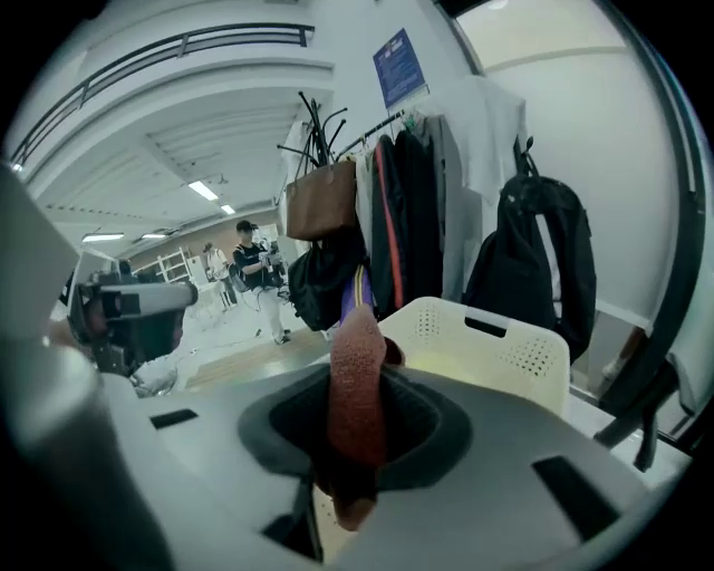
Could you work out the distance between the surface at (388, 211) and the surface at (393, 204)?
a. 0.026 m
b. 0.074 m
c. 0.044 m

a

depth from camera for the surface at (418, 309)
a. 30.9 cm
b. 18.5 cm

a

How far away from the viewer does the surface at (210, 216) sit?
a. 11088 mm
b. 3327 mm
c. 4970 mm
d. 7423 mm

b

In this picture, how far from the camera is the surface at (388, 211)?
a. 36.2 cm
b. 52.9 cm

b

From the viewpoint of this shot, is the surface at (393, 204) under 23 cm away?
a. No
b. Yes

a

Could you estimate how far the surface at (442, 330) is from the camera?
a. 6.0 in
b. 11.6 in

b

